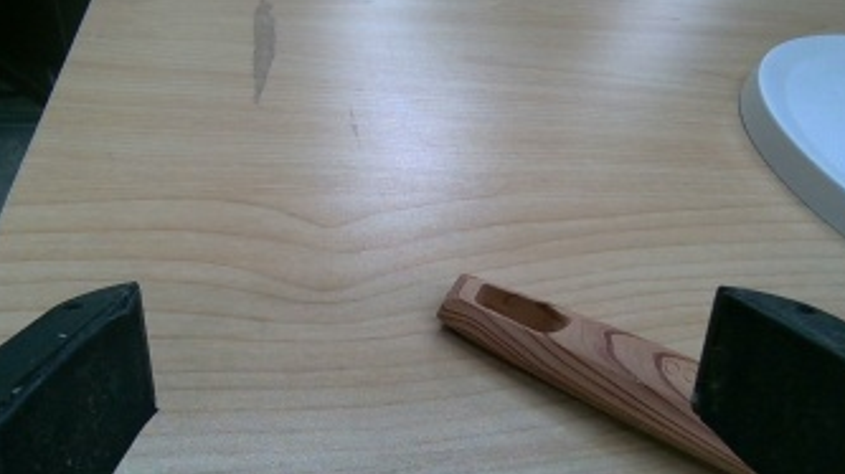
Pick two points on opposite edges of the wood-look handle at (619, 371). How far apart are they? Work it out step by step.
True size ≈ 1.9 cm
Opposite edges: (602, 409), (636, 338)
Size in pixels = √((636 − 602)² + (409 − 338)²) = 79 px
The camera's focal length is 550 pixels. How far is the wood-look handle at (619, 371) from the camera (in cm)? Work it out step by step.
Depth = focal length × true size / size in pixels = 550 × 1.9 / 79 = 13.2 cm
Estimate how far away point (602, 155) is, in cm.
20.6
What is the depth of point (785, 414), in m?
0.07
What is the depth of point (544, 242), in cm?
17.2
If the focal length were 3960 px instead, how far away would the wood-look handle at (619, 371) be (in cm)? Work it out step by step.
Depth = focal length × true size / size in pixels = 3960 × 1.9 / 79 = 95.2 cm
